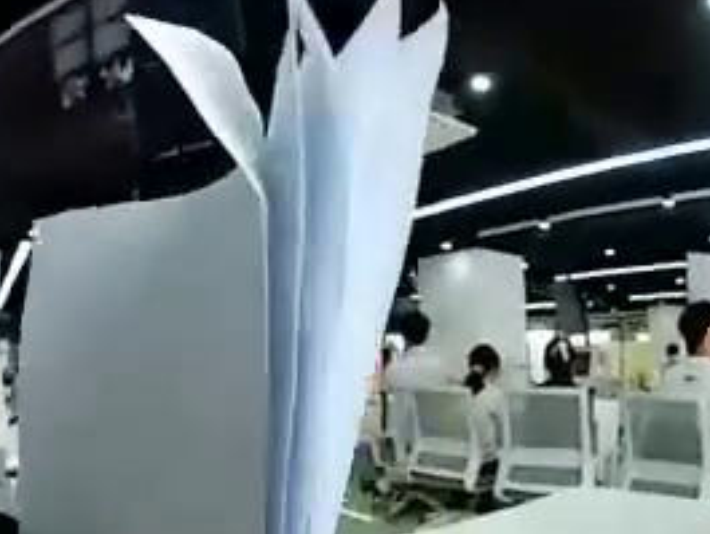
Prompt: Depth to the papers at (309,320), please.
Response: I'd say 8.4 centimeters.

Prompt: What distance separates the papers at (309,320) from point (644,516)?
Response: Around 90.4 centimeters.

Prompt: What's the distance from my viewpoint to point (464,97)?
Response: Depth: 354.0 centimeters.

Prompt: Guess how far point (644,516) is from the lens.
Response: That's 75.6 centimeters.

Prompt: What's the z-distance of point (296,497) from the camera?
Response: Somewhere near 7.9 centimeters.

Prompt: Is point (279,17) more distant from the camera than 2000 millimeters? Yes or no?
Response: Yes.

